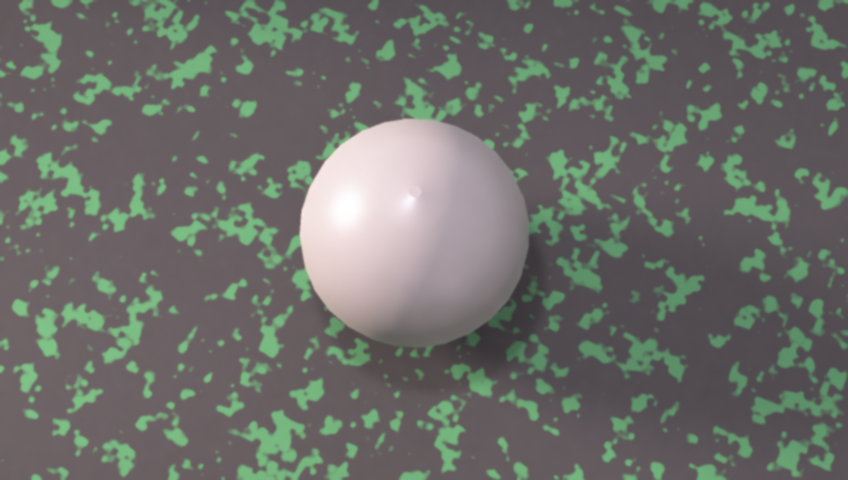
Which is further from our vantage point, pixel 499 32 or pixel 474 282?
pixel 499 32

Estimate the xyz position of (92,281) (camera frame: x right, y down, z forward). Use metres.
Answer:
(-0.112, 0.014, 0.506)

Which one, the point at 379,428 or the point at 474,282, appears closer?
the point at 474,282

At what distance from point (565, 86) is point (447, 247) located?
0.382 feet

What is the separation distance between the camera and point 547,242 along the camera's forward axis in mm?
512

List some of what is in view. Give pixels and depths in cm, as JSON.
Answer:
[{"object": "ball", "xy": [414, 233], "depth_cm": 43.8}]

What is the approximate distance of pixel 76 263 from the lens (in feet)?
1.667

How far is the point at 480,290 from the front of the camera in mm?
450

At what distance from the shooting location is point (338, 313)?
0.464m

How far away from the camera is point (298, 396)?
493 mm

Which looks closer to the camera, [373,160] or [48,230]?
[373,160]

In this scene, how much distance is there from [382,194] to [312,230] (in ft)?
0.093

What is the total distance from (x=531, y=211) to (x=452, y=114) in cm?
4.5

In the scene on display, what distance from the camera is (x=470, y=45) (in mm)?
537

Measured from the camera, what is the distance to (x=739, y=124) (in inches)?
20.76

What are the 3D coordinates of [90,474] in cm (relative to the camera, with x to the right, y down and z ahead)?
(-10.8, 7.6, 48.4)

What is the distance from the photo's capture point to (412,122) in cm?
46.3

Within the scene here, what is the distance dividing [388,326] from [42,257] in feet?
0.434
